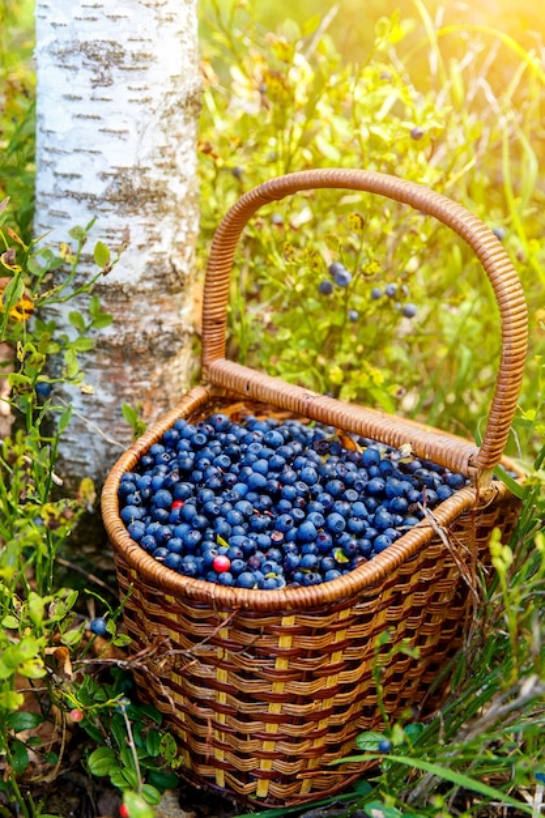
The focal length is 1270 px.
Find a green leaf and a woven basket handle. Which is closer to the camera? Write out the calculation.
Green leaf: at (447, 776), depth ≈ 51.7 cm
Woven basket handle: at (420, 203), depth ≈ 61.5 cm
Compare the depths: 51.7 < 61.5
Answer: green leaf
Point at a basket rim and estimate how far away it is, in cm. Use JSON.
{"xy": [286, 593], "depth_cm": 56.8}
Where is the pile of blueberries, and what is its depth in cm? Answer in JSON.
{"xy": [273, 501], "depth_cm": 63.9}
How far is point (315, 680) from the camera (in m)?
0.597
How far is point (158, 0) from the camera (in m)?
0.670
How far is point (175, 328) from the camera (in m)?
0.745
